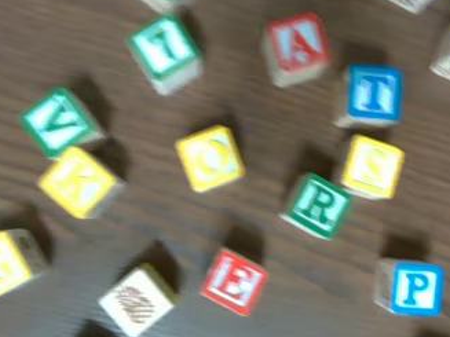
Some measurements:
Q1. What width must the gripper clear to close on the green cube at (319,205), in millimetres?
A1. Maybe 33 millimetres.

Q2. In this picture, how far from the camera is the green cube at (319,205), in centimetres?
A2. Roughly 26.1 centimetres.

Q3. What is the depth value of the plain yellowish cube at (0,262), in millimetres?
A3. Looks like 247 millimetres.

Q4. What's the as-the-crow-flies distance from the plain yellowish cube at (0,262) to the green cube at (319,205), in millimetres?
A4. Best guess: 182 millimetres.

